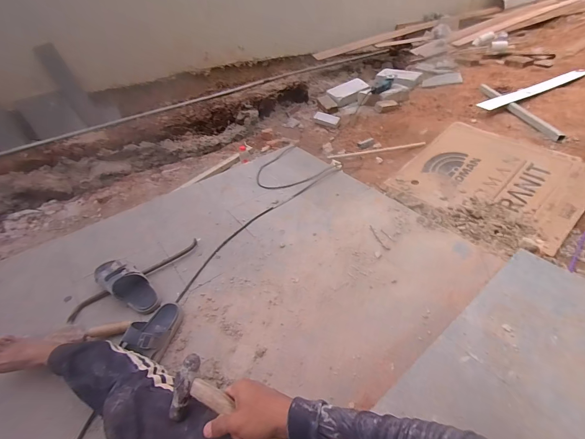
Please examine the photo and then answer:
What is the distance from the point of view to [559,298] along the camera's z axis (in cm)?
77.0

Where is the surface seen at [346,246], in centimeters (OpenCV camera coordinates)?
(20.3, 10.3, 107.7)

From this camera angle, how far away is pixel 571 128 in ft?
5.302

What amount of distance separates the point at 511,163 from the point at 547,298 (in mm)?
851

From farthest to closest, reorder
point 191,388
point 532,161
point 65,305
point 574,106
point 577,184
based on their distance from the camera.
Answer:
point 574,106
point 532,161
point 577,184
point 65,305
point 191,388

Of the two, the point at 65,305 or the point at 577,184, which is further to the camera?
the point at 577,184

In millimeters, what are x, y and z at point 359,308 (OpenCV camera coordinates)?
(203, 273, 874)

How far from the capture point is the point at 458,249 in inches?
39.76

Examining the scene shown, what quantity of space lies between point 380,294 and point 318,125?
163.6 cm

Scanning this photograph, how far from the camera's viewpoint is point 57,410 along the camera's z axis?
0.698 metres

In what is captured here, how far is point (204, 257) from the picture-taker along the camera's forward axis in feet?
3.458

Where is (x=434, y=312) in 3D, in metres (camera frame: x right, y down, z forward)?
(0.429, 0.280, 0.864)

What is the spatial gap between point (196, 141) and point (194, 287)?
1.993 m

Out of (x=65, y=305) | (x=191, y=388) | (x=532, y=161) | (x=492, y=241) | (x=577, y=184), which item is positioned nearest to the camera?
(x=191, y=388)

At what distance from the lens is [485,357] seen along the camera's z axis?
670 mm

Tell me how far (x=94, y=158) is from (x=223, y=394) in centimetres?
248.0

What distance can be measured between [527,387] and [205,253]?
38.41 inches

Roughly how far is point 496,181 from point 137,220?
5.350 ft

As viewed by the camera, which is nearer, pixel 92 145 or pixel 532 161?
pixel 532 161

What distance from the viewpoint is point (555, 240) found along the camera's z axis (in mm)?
1108

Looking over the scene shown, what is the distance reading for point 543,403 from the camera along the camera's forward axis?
598mm

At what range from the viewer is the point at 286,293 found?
92.4 cm
